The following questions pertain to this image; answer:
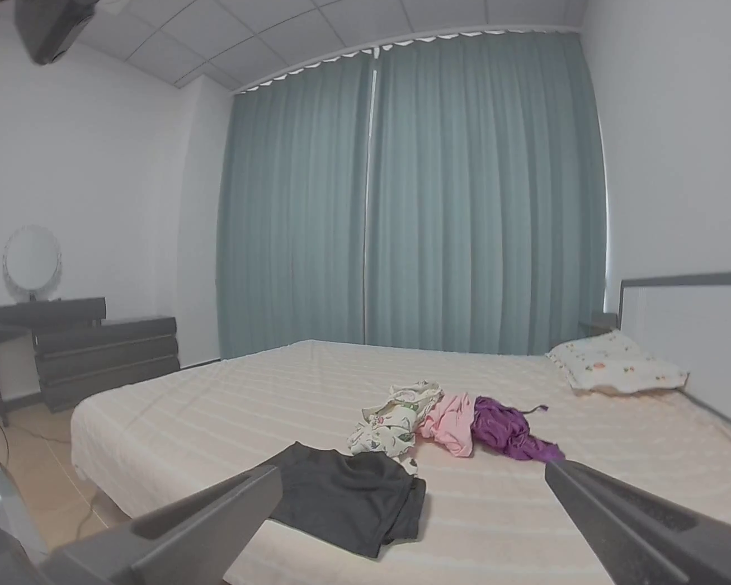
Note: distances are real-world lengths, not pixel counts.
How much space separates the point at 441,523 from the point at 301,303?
2.201 metres

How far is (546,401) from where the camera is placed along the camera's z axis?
2.549 ft

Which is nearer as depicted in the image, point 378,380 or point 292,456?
point 292,456

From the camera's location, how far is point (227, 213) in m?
2.759

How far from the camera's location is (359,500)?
0.386 meters

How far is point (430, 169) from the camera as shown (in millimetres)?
1984

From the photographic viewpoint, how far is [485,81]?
1.809 meters

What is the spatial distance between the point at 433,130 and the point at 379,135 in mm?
424

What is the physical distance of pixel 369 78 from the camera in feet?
7.133

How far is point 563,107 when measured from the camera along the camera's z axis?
1588 millimetres

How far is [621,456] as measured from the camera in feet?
1.375

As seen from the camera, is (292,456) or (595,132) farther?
(595,132)

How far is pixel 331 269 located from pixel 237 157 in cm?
161.7

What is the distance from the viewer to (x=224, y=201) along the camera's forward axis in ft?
9.126

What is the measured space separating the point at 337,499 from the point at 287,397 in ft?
1.843

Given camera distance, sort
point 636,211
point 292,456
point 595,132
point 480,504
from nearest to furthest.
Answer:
point 480,504 → point 292,456 → point 636,211 → point 595,132

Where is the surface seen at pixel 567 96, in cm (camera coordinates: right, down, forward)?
(137.9, -146.4, 156.9)

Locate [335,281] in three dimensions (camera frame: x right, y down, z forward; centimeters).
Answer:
(-23.3, -8.6, 229.6)

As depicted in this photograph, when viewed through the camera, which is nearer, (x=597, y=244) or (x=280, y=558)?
(x=280, y=558)

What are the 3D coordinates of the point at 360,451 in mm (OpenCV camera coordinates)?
(-16, 317, 533)

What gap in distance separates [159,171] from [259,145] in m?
0.987

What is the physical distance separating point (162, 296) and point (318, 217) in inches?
64.46

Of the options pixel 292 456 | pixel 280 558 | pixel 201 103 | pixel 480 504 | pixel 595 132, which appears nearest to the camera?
pixel 280 558
